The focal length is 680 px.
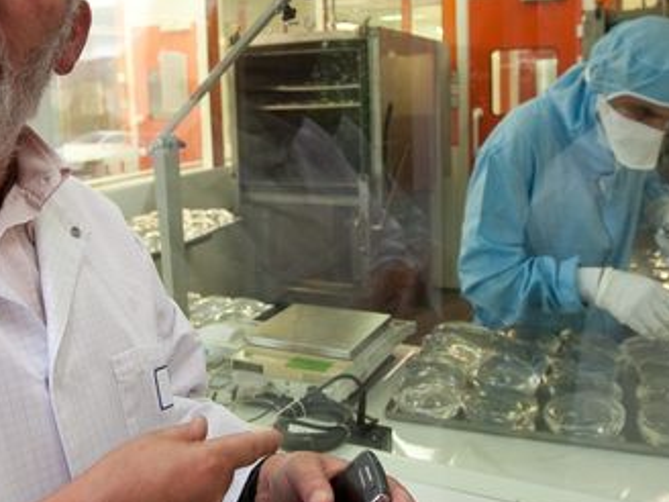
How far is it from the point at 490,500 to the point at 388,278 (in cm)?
94

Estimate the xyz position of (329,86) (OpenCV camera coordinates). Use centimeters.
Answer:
(-1, -42, 170)

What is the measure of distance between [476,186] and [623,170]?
34cm

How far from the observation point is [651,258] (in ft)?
5.27

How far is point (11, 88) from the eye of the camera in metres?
0.74

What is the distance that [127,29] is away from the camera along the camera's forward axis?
2385 millimetres

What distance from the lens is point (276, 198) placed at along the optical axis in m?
1.96

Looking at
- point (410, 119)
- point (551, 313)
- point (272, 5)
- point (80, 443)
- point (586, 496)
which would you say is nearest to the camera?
point (80, 443)

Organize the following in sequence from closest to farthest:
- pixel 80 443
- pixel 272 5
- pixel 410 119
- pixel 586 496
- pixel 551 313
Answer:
pixel 80 443
pixel 586 496
pixel 272 5
pixel 551 313
pixel 410 119

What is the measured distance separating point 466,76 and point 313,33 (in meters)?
0.41

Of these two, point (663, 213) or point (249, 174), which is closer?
point (663, 213)

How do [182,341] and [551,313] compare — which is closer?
[182,341]

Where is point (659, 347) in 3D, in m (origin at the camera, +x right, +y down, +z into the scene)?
(0.69, 0.20, 1.44)

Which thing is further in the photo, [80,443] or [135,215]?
[135,215]

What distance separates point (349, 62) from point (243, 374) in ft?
2.62

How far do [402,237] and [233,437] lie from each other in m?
1.29

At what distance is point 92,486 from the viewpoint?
1.81 ft

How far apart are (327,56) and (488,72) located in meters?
0.40

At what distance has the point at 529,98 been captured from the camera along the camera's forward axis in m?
1.58

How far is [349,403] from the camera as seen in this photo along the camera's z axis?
1.24 meters

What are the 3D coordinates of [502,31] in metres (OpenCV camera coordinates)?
(0.41, -0.54, 1.63)

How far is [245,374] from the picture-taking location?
1333 millimetres

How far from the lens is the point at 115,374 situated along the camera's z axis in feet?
2.54
